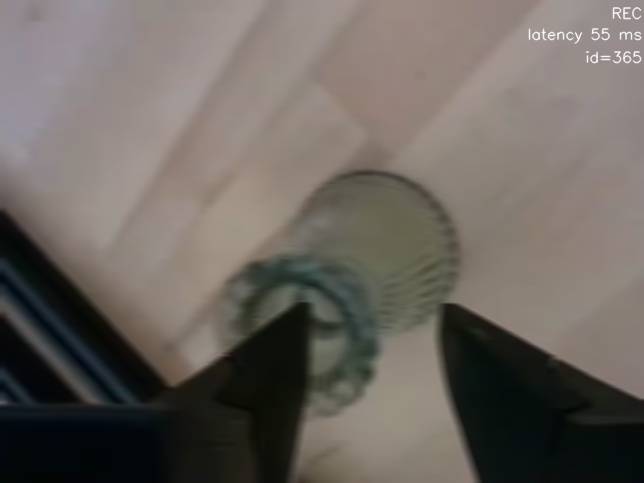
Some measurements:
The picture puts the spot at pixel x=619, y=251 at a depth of 0.152 meters.
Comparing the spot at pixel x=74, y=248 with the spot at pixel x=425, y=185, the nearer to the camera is the spot at pixel x=425, y=185.
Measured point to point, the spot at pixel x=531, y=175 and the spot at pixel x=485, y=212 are 0.021 meters apart.
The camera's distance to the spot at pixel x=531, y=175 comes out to 0.156 meters.
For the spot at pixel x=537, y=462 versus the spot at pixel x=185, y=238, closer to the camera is the spot at pixel x=537, y=462.
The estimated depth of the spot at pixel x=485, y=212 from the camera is 0.163 meters.
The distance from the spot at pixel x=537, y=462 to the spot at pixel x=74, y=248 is 0.228 meters.
